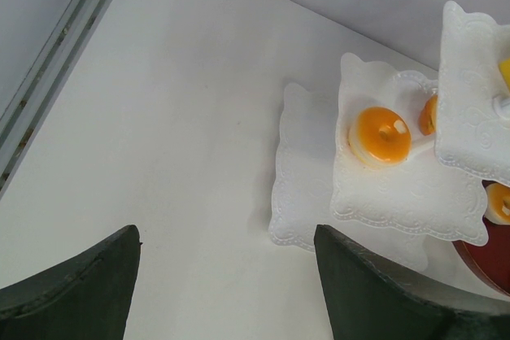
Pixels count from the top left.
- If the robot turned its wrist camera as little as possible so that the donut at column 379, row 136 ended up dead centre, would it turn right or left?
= right
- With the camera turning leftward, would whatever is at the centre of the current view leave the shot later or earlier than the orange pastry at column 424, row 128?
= later
